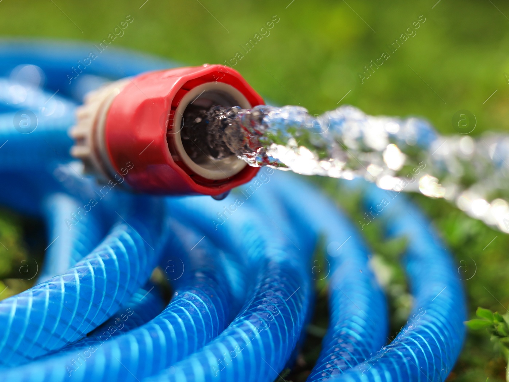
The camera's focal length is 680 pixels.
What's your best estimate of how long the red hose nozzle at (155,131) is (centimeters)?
At full length, the red hose nozzle at (155,131) measures close to 4.9 centimeters.

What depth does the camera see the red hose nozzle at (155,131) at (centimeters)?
The red hose nozzle at (155,131) lies at roughly 17.0 centimeters from the camera.

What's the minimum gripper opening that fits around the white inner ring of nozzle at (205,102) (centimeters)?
Width-wise, the white inner ring of nozzle at (205,102) comes in at 2.5 centimeters.

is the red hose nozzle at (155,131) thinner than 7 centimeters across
yes

